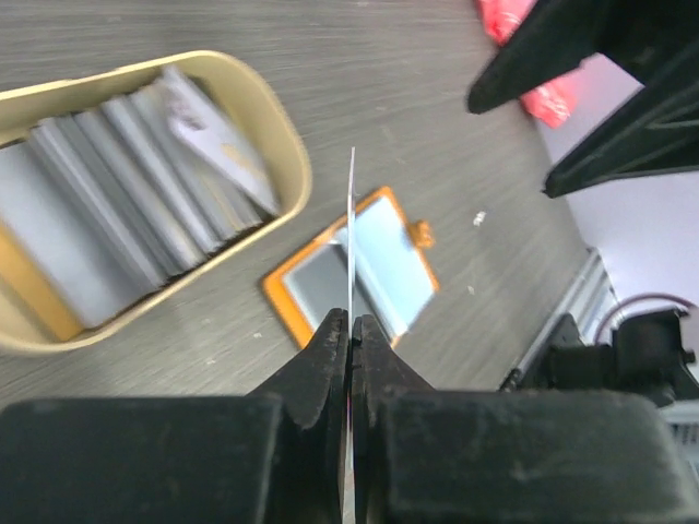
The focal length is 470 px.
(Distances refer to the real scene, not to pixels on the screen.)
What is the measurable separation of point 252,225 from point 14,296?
11.0 cm

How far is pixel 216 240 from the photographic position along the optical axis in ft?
0.800

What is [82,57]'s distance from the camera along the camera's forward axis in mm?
252

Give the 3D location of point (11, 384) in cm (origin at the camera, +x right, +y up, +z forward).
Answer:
(-14.2, -5.2, 19.8)

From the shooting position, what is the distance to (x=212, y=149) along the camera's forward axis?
0.242 metres

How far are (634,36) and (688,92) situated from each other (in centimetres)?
7.0

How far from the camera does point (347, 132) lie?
39.2 centimetres

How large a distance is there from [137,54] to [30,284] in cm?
15.0

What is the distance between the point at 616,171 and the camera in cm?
17.0

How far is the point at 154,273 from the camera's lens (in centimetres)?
21.9

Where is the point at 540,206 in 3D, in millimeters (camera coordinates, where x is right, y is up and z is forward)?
(259, 75, 636)

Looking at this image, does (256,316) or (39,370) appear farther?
(256,316)

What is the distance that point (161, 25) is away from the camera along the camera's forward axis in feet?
0.954

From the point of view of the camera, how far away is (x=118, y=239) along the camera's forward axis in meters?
0.213

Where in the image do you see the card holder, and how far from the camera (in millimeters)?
[398, 253], 384 millimeters

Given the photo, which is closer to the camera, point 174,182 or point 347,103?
point 174,182

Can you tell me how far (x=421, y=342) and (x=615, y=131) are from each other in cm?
26.2

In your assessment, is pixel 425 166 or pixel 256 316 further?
pixel 425 166
